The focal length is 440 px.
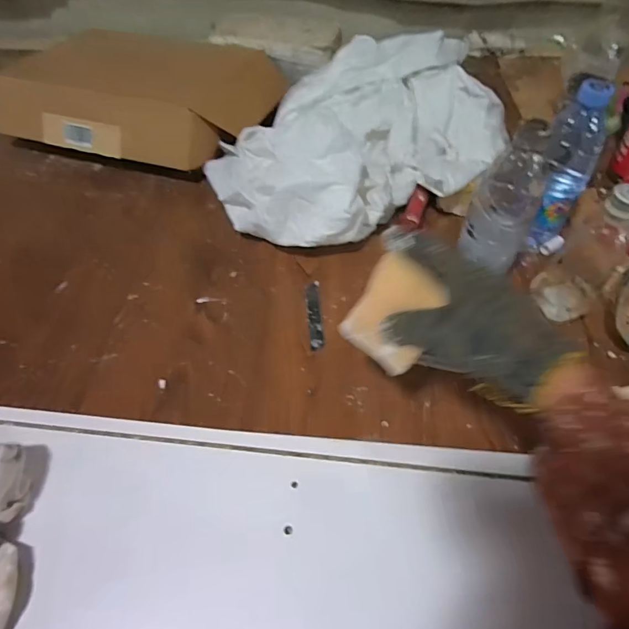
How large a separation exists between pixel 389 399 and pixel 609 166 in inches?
19.32

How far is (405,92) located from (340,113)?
11.1 centimetres

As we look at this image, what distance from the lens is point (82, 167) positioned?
0.72m

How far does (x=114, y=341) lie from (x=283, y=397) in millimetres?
216

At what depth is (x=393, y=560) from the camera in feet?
1.11

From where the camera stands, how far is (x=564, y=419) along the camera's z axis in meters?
0.26

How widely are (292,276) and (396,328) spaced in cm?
24.5

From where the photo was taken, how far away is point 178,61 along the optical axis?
80.7cm

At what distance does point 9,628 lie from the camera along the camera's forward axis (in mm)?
282

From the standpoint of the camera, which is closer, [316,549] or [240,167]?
[316,549]

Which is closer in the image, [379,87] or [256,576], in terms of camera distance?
[256,576]

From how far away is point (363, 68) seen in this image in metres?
0.66

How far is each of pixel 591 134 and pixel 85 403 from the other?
2.023 feet

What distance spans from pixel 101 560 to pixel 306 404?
214mm

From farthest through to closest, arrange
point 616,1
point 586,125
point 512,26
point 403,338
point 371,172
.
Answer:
1. point 512,26
2. point 616,1
3. point 371,172
4. point 586,125
5. point 403,338

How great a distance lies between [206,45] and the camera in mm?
793

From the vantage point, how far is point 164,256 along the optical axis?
0.59 m

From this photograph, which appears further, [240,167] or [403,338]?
[240,167]

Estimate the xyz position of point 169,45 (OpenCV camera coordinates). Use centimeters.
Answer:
(-26.3, -48.8, 79.2)

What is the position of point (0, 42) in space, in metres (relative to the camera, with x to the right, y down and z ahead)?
(-0.860, -0.746, 1.195)

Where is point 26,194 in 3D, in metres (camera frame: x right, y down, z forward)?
(-0.459, -0.192, 0.695)

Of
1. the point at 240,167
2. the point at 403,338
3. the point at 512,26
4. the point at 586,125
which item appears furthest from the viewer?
the point at 512,26

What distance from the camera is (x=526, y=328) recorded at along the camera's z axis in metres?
0.27
